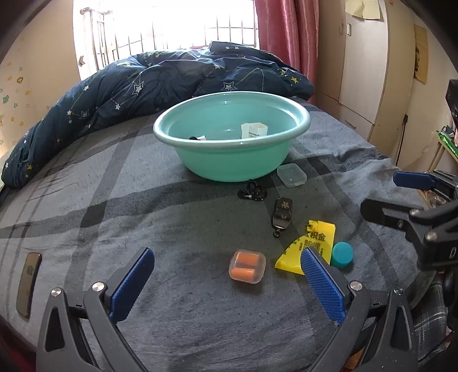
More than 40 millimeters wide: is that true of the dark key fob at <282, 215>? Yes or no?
No.

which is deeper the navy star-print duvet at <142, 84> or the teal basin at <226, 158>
The navy star-print duvet.

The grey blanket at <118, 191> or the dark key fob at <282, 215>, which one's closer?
The dark key fob.

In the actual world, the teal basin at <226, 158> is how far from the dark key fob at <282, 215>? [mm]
Roughly 101 millimeters.

